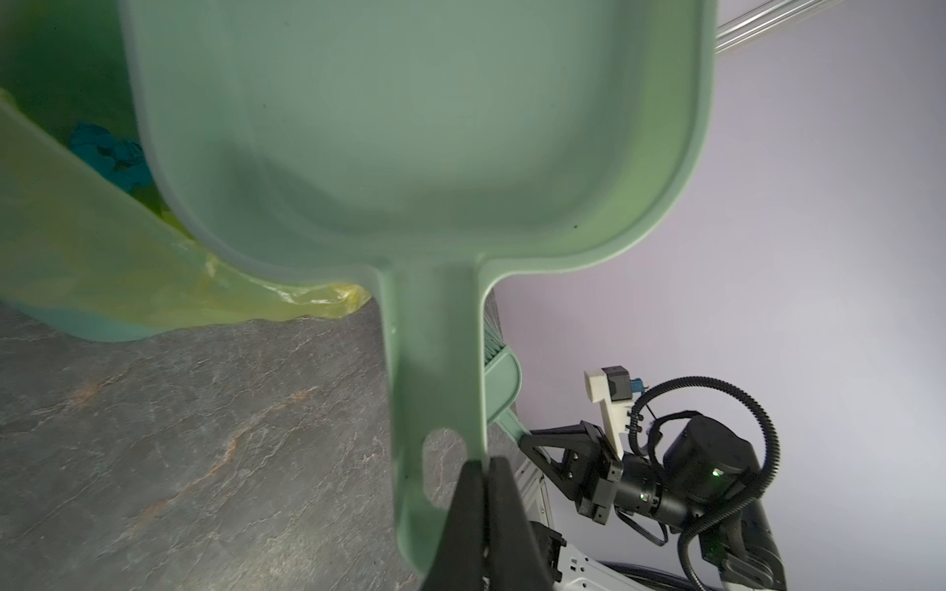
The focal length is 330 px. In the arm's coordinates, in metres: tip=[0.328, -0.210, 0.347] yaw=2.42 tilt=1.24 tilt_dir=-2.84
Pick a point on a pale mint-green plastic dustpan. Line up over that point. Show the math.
Pale mint-green plastic dustpan: at (415, 148)
Going straight down, the gripper lands at: (110, 481)
Error right in the picture ~ -0.034 m (as if seen from straight overhead; perspective puts the point's pixel right of the landing spot)
Error up in the picture ~ 0.094 m
Picture right, in the arm's axes = (cos(yaw), sin(yaw)) = (cos(2.42), sin(2.42)) = (-0.751, 0.661)
Picture up, in the arm's axes = (-sin(yaw), cos(yaw)) = (-0.661, -0.751)
Move = error right * picture right + error up * picture up = -0.034 * (-0.751, 0.661) + 0.094 * (-0.661, -0.751) = (-0.037, -0.093) m
Goal = tip + move = (0.328, -0.210) + (-0.037, -0.093) = (0.291, -0.303) m
Length of the move = sqrt((-0.037)**2 + (-0.093)**2) = 0.100 m
Lined up before the move (within 0.02 m)? 0.100 >= 0.02, so no
